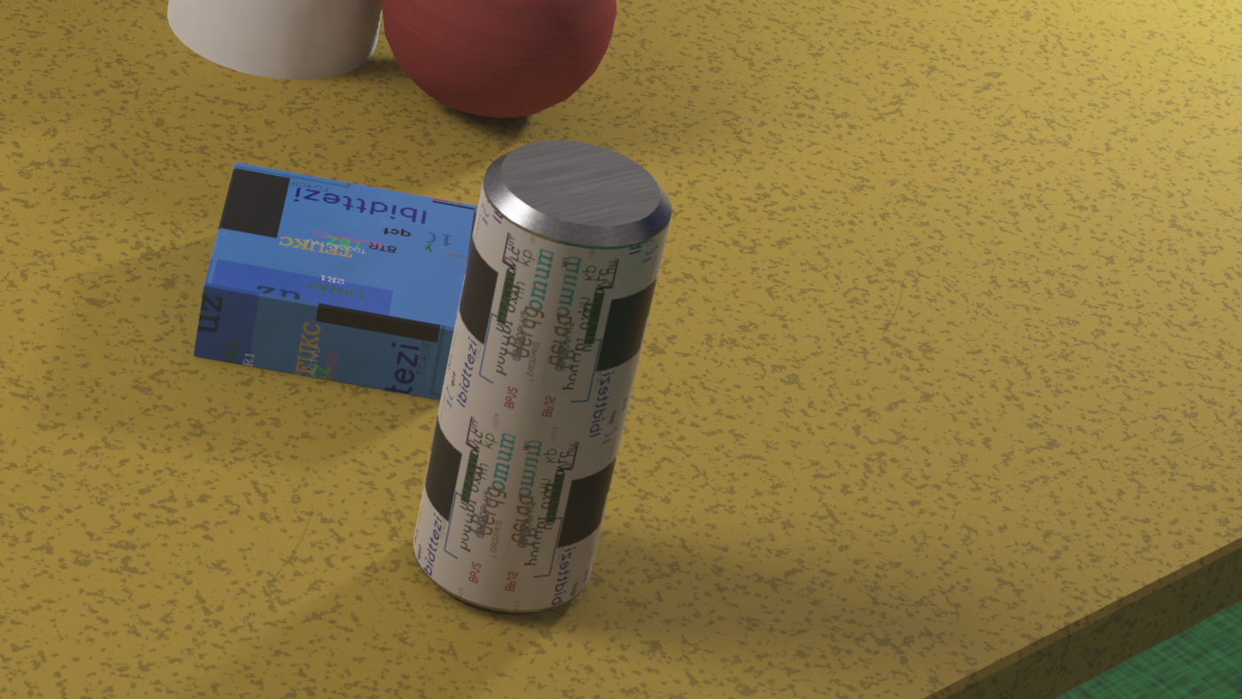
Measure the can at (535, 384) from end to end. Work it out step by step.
Real size ≈ 14.0 cm
Edge pixels: (485, 610), (589, 144)
Size in pixels = √((589 − 485)² + (610 − 144)²) = 477 px
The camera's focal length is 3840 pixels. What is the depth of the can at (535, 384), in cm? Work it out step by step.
Distance from the camera = focal length × real size ÷ size in pixels = 3840 × 14.0 ÷ 477 = 112.7 cm
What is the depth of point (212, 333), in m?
1.190
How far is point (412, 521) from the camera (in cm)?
114.4
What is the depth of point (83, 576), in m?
1.092
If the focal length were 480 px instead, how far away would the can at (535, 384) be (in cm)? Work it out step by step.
Distance from the camera = focal length × real size ÷ size in pixels = 480 × 14.0 ÷ 477 = 14.1 cm
